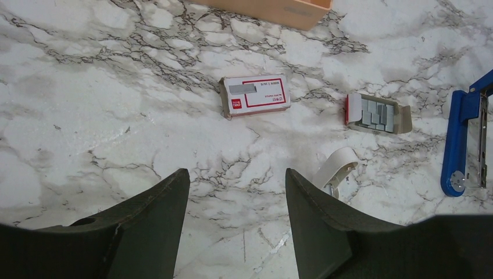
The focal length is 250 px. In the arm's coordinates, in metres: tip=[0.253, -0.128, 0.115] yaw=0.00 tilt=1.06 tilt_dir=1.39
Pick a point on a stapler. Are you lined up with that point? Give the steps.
Stapler: pixel (470, 102)
Where the gripper would land if lowered straight down: (208, 177)
Error right in the picture ≈ 0.354 m
Error up in the picture ≈ 0.102 m
Picture right, in the arm's axes = (cos(yaw), sin(yaw)) = (cos(0.00), sin(0.00)) = (1.000, 0.000)
Picture up, in the arm's axes = (-sin(yaw), cos(yaw)) = (0.000, 1.000)
Move = error right * picture right + error up * picture up = 0.354 * (1.000, 0.000) + 0.102 * (0.000, 1.000) = (0.354, 0.102) m
Target = tip + move = (0.253, -0.128) + (0.354, 0.102) = (0.607, -0.026) m
Distance to move = sqrt(0.354^2 + 0.102^2) = 0.368 m
Lined up (within 0.02 m)? 0.368 >= 0.02, so no
